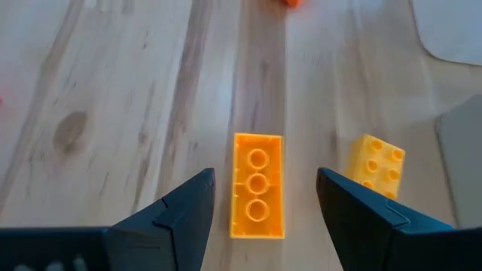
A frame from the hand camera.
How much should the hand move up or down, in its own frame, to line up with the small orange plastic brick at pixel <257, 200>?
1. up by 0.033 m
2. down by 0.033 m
2.
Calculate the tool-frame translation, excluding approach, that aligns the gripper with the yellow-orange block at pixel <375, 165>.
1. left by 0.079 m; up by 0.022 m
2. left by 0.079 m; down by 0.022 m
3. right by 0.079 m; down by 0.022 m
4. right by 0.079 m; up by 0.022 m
3.
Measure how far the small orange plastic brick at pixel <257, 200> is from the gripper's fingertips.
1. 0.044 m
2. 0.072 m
1.
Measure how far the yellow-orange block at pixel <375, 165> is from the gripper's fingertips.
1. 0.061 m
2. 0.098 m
2.
